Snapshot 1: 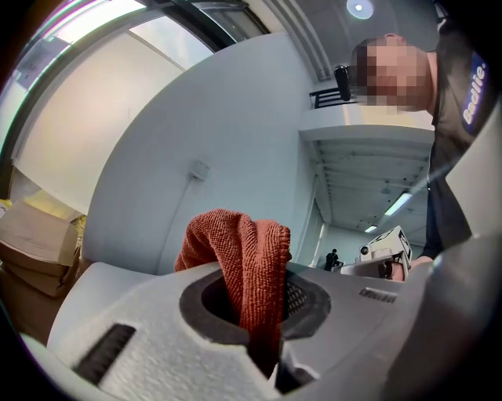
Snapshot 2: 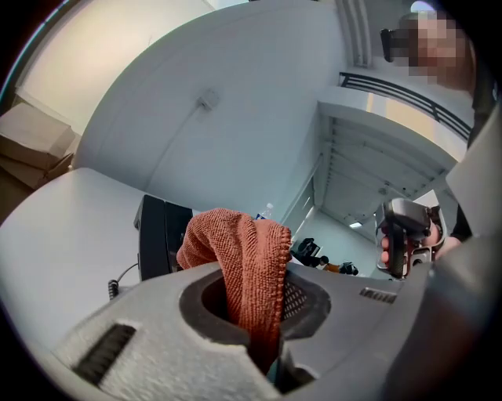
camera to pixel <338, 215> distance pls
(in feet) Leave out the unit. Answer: 12.8
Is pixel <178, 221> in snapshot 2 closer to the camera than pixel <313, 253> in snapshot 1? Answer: Yes
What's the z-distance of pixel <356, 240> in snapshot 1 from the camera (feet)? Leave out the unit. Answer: 11.9
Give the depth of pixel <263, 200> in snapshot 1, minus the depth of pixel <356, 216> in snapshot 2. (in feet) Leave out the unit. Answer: -7.6
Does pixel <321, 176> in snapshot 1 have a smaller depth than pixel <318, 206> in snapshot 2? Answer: Yes
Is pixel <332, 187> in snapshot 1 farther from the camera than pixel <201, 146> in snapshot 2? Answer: Yes
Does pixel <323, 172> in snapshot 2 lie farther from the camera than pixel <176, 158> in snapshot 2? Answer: Yes
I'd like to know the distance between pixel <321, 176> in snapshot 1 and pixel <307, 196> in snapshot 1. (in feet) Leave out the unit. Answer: 2.2
